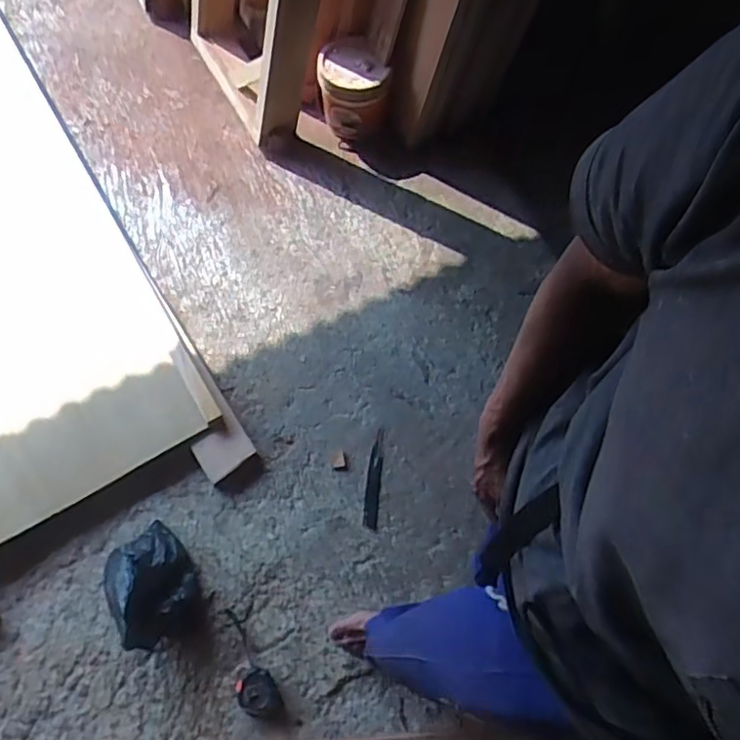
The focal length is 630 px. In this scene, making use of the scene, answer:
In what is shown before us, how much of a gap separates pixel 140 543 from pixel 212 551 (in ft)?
0.495

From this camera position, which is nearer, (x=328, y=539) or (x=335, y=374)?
(x=328, y=539)

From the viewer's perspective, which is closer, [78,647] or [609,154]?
[609,154]

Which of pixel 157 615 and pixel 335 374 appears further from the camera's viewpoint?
pixel 335 374

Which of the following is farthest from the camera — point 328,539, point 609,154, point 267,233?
point 267,233

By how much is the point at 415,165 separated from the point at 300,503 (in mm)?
1019

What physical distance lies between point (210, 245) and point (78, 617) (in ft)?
3.022

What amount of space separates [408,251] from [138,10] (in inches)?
45.55

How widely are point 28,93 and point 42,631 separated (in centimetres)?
144.1

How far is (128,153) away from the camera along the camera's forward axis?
174.9 centimetres

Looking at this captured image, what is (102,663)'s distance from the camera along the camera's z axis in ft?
4.167

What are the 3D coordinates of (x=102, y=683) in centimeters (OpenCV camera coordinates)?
(-53.2, 62.3, 125.4)

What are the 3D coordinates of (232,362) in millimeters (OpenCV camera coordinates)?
(-327, -17, 1505)

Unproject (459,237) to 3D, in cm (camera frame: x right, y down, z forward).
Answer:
(23.9, -35.4, 168.8)

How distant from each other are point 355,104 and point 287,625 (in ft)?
4.240

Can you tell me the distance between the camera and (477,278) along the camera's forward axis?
1632 mm

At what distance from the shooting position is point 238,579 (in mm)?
1334

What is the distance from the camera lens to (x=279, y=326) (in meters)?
1.561

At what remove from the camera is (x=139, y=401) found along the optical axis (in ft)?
4.586

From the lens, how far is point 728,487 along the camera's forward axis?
25.7cm

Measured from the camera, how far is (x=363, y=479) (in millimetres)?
1414

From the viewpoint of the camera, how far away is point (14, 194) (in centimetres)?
177.7

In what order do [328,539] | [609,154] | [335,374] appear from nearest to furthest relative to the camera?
[609,154] → [328,539] → [335,374]
